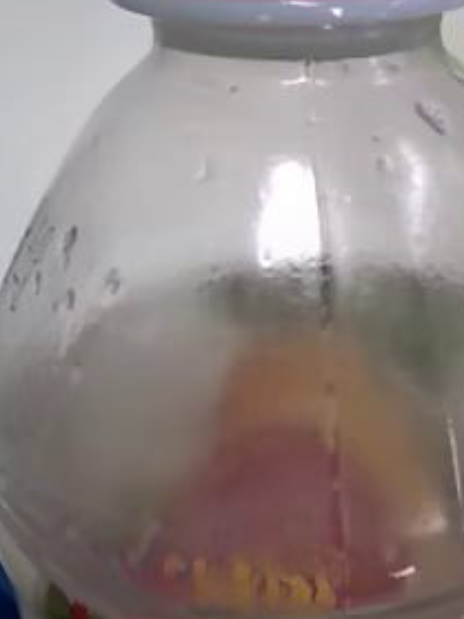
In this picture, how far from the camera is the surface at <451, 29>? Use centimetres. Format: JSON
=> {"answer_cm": 38.3}
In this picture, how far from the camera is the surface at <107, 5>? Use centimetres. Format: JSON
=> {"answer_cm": 38.7}
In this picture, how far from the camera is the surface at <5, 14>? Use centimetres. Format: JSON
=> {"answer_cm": 38.5}
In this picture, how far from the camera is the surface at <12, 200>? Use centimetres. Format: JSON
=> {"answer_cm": 36.7}
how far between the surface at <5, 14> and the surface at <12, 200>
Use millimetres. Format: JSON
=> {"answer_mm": 88}
